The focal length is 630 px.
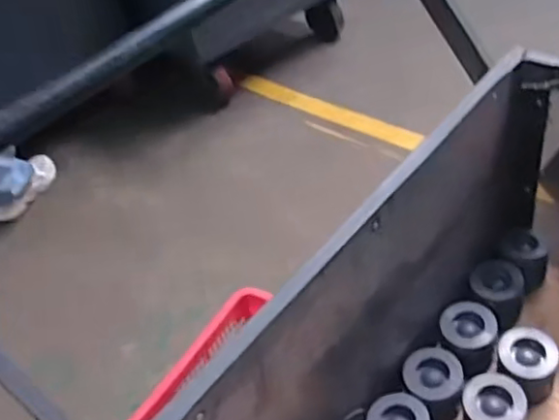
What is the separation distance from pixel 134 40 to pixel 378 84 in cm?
179.8

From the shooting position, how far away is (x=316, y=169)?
1.663 meters

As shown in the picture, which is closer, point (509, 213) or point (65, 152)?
point (509, 213)

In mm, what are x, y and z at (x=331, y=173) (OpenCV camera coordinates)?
(137, -96, 1634)

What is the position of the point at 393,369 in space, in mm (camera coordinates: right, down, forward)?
(164, 227, 902)

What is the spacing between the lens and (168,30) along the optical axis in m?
0.685

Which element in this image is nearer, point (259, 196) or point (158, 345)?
point (158, 345)

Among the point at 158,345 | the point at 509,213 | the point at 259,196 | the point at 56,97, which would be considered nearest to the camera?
the point at 56,97

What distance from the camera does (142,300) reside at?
1.488m

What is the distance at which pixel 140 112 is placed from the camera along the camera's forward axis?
208.0cm

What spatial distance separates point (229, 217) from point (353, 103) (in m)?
1.017

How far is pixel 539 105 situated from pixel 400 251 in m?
0.328

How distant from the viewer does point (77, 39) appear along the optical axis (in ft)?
6.763

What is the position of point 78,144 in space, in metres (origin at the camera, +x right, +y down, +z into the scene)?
(-0.624, -0.208, 2.037)

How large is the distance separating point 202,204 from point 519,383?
102.7 centimetres

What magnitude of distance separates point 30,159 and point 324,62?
3.579ft

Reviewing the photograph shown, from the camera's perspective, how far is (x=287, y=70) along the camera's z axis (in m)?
2.429

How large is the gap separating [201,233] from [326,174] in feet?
1.160

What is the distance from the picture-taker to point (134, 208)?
181.9cm

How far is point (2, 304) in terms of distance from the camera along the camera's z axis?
5.212ft

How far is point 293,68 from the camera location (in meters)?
2.421

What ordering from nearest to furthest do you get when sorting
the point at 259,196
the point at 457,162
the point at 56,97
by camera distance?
the point at 56,97 < the point at 457,162 < the point at 259,196

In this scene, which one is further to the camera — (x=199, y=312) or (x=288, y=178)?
(x=288, y=178)
